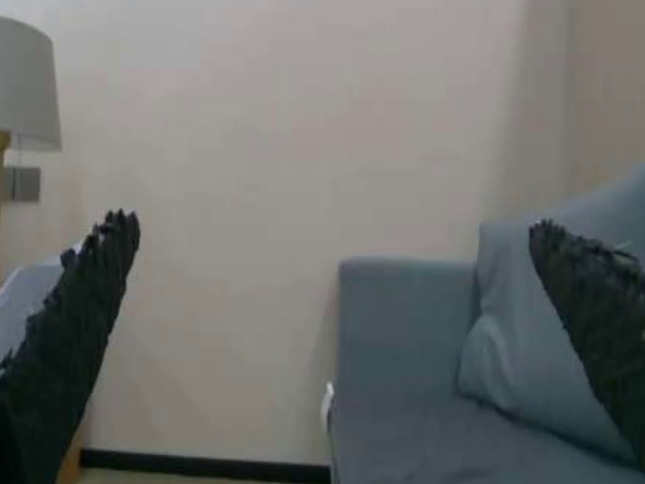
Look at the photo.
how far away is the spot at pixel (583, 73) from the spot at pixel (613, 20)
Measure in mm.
156 mm
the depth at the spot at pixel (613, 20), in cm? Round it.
140 cm
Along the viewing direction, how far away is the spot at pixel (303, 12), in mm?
1595 mm
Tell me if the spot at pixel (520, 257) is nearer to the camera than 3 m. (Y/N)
Y
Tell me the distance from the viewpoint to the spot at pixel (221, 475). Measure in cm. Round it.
155 cm
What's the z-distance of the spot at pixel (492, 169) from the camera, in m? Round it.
1.62 m
